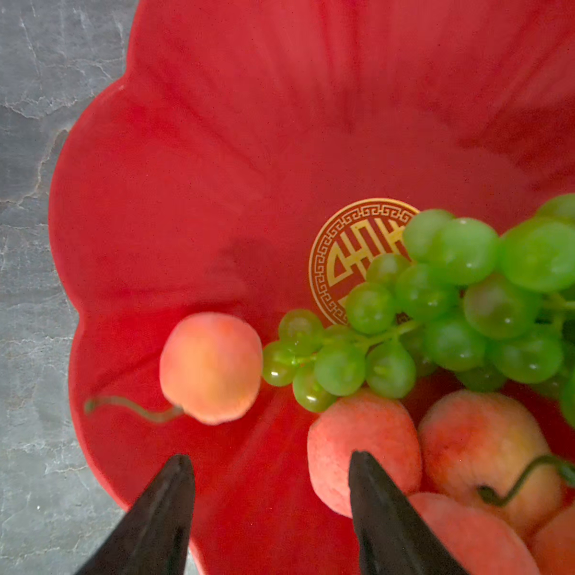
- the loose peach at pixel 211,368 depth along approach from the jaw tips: 3.5 cm.
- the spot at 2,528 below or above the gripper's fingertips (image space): Below.
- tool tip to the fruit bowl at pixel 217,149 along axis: 9.6 cm.
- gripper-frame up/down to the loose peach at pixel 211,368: Up: 0.7 cm.
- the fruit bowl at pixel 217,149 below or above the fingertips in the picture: Above.
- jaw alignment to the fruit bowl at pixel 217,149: Left: 2.1 cm, up: 7.3 cm.
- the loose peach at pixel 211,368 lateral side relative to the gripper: Left.
